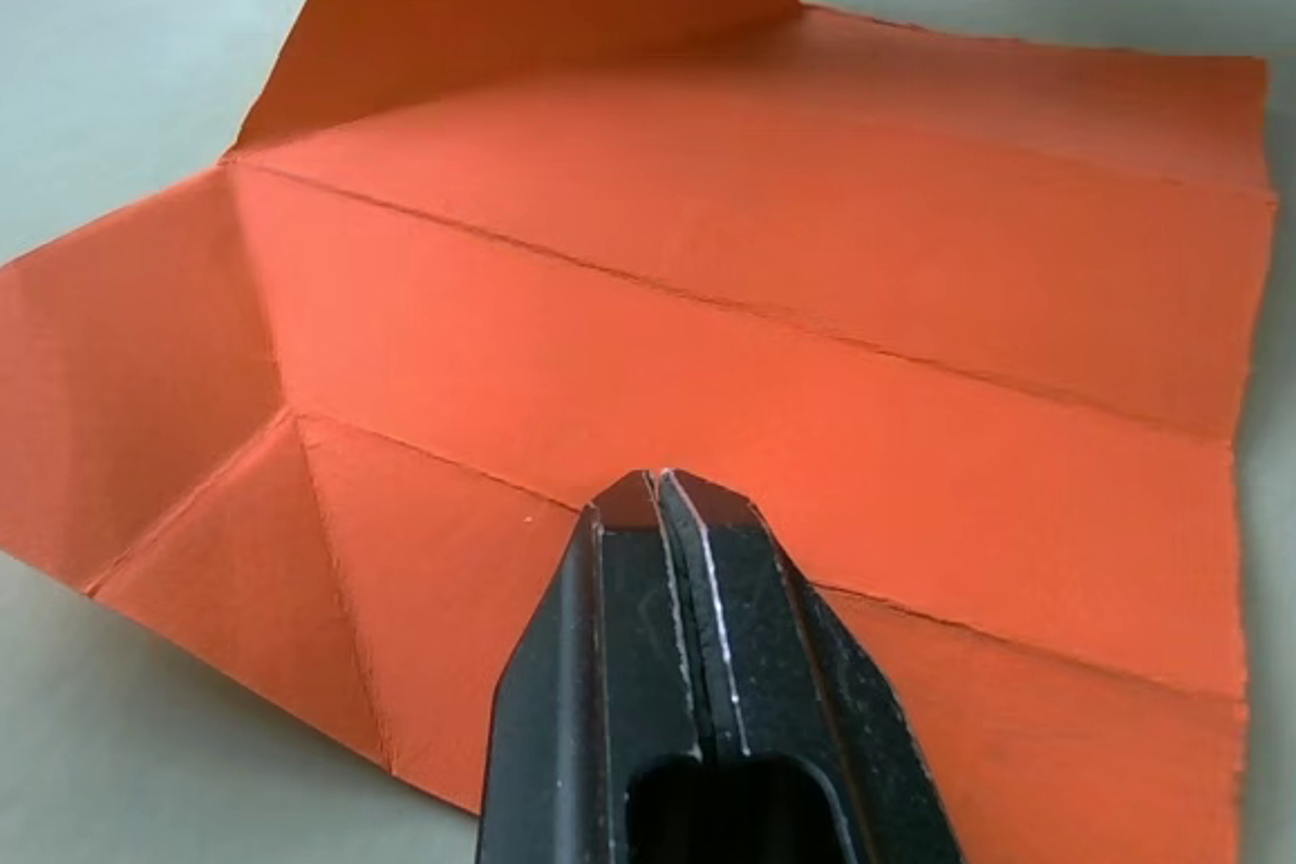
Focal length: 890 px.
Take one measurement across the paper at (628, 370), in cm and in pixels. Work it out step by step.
Actual span ≈ 15.0 cm
Edges: (85, 228), (1237, 531)
Apparent span = √((1237 - 85)² + (531 - 228)²) = 1191 px
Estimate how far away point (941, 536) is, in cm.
10.1
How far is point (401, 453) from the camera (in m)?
0.110
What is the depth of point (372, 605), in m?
0.098
